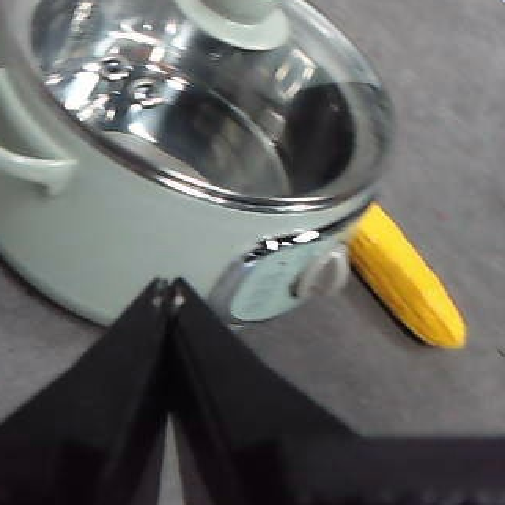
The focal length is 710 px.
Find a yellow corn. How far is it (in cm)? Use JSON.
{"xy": [387, 263], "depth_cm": 50.0}
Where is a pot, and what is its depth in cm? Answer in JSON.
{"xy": [167, 118], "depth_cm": 53.3}
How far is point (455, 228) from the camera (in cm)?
61.0
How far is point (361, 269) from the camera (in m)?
0.519
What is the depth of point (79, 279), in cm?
37.2
